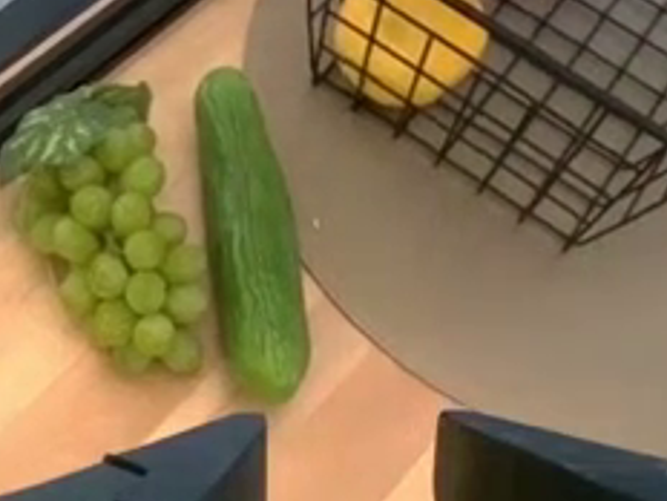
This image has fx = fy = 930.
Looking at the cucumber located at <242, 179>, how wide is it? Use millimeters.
40 mm
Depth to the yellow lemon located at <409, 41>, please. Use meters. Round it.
0.44 m
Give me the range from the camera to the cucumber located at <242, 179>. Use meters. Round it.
0.43 m
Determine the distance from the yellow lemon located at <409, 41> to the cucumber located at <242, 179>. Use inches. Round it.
4 in
